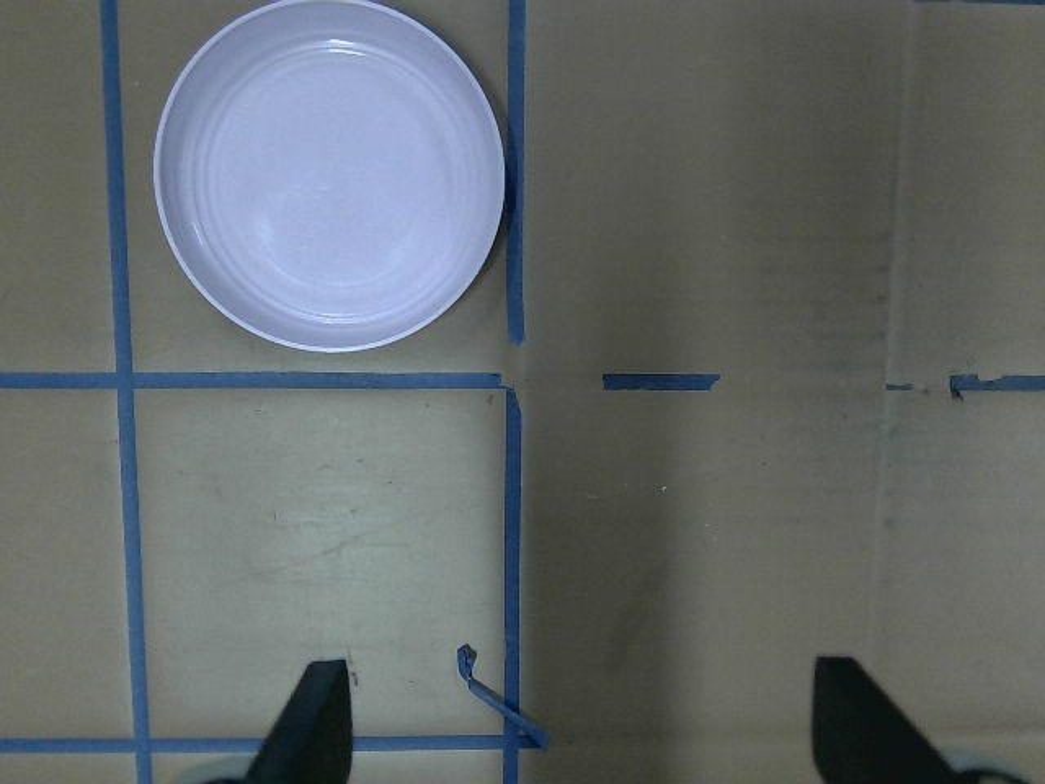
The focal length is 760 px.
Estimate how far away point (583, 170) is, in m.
0.463
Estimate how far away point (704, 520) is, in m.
0.490
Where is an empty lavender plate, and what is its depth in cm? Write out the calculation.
Location: (330, 172)
Opposite edges: (154, 176), (503, 176)
Size in pixels = 503 − 154 = 349 px
True size ≈ 20.1 cm
Distance from the camera = focal length × true size ÷ size in pixels = 760 × 20.1 ÷ 349 = 43.8 cm
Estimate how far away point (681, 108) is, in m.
0.461
